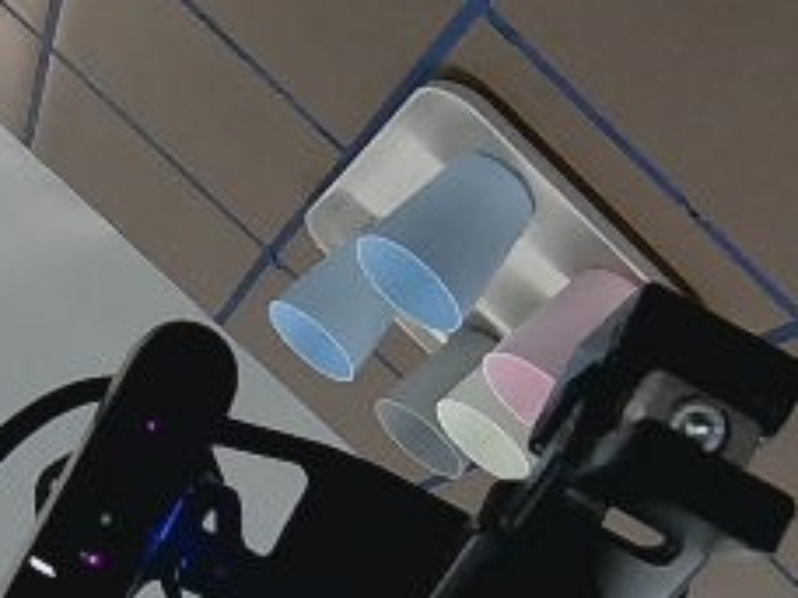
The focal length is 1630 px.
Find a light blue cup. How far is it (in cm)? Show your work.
Position in the image: (435, 250)
Endpoints: (392, 304), (499, 161)
Span in the image = √((499 − 392)² + (304 − 161)²) = 179 px
Actual span ≈ 10.2 cm
Distance from the camera = focal length × actual span / span in the image = 1630 × 10.2 / 179 = 92.9 cm
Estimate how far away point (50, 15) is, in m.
1.221
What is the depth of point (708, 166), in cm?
79.8
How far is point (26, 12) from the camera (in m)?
1.247
